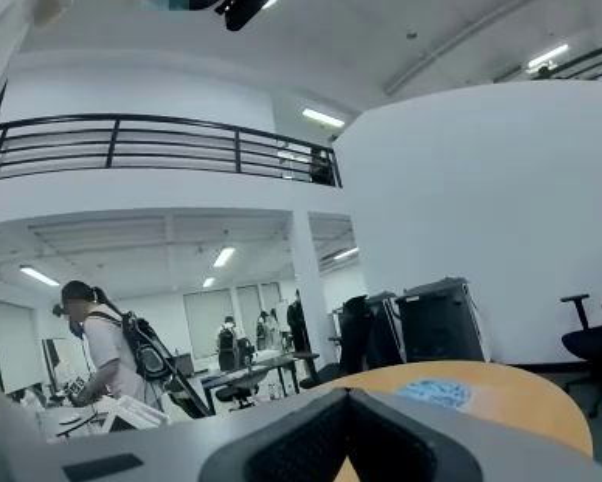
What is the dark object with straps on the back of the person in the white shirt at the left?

A backpack-like pack

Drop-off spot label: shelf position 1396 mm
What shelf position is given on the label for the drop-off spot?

The label gives a shelf position of 1396 mm.

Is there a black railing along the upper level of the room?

Yes, a black railing runs along the upper level.

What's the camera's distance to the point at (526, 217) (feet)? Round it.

5 ft

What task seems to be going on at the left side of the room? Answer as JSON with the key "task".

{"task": "a person wearing a backpack-like pack is working with their hands at a table"}

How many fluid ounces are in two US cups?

Two US cups contain 16 US fluid ounces.

